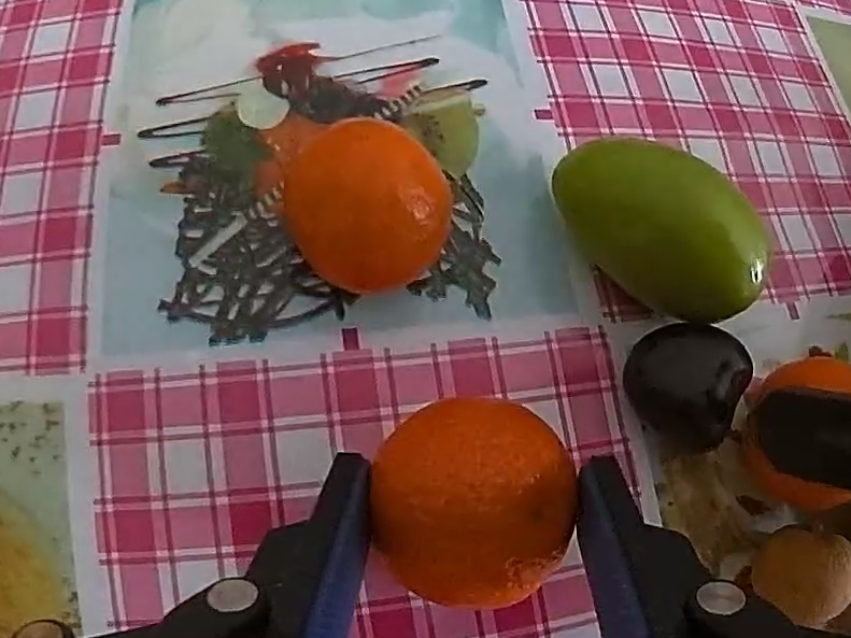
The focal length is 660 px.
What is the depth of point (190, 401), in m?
0.136
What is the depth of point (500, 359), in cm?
15.4
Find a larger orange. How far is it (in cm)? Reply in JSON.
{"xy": [470, 479], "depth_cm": 10.8}
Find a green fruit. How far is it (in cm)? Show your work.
Position in the image: (650, 212)
Endpoints: (572, 150), (756, 298)
Span in the image = sqrt((756 - 572)^2 + (298 - 150)^2) = 236 px
True span: about 5.6 cm
Depth = focal length * true span / span in the image = 660 * 5.6 / 236 = 15.7 cm
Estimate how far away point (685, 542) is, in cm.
9.2
